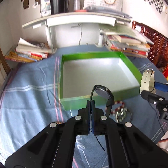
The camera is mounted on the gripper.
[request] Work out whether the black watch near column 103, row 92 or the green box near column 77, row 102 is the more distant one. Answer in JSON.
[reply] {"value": "green box"}
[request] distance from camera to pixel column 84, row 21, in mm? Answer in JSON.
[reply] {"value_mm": 207}
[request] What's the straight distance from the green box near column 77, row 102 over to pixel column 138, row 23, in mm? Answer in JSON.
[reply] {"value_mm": 818}
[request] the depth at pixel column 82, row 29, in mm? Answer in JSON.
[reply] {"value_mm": 464}
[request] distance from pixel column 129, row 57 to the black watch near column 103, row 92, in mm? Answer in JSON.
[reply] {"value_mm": 407}
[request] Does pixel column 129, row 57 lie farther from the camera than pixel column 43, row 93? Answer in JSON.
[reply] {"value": true}
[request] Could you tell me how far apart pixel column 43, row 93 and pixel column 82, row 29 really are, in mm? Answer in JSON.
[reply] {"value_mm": 484}
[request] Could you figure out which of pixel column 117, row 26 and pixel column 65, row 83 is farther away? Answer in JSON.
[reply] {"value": "pixel column 117, row 26"}
